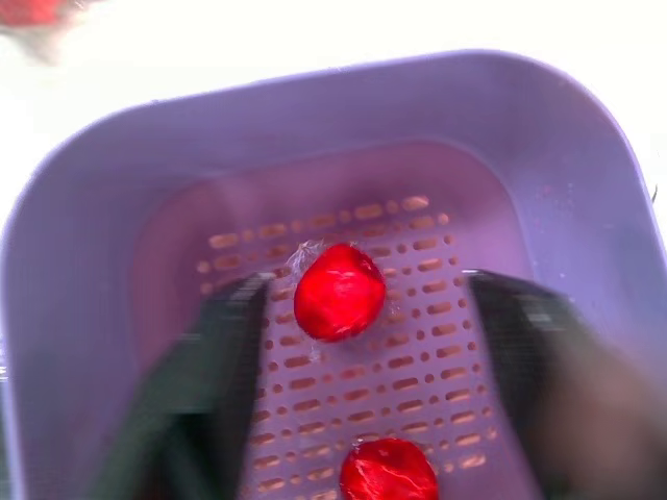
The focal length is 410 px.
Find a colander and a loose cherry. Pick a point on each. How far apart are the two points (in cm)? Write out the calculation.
Colander: at (344, 116), depth ≈ 10.5 cm
Loose cherry: at (338, 292), depth ≈ 12.0 cm
Offset in the image plane ≈ 4.7 cm
Depth offset = 12.0 − 10.5 = 1.5 cm
Distance = √(offset in the image plane² + depth offset²) = √(4.7² + 1.5²) = 4.9 cm
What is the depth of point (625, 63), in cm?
17.0
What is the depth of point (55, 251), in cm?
9.4
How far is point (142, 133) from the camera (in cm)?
9.1
